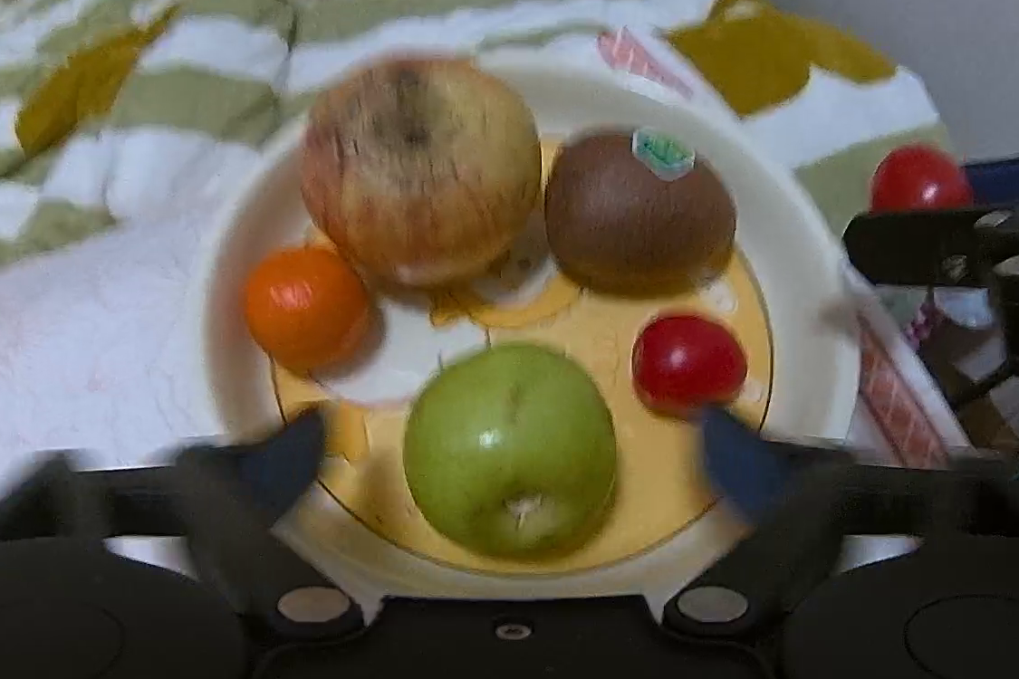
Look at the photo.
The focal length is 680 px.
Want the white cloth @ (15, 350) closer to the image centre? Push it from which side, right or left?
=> left
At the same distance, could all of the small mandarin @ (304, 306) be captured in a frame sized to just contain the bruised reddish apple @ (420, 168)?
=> yes
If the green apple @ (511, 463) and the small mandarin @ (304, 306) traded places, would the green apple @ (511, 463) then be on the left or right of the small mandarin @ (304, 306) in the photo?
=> left
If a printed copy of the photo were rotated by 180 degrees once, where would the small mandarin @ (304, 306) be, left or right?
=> right
